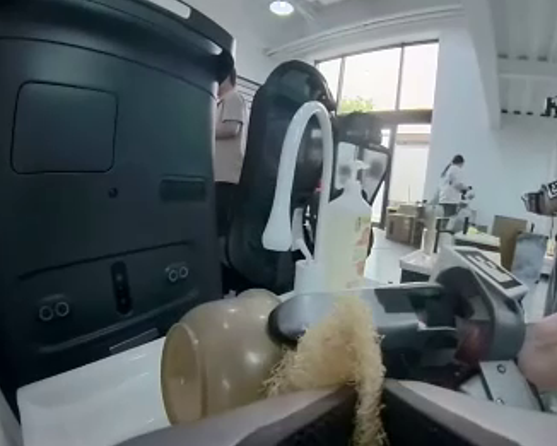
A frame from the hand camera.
Is the distance from the camera to the point at (453,117) smaller than the distance from the camera to the scrubber at (364,404)? -> nope
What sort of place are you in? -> A bright indoor space with large windows
6.3 in: is the point at (301,417) farther than that from the camera? -> nope
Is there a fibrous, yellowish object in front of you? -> Yes, there is.
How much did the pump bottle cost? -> I can't tell from the photo.
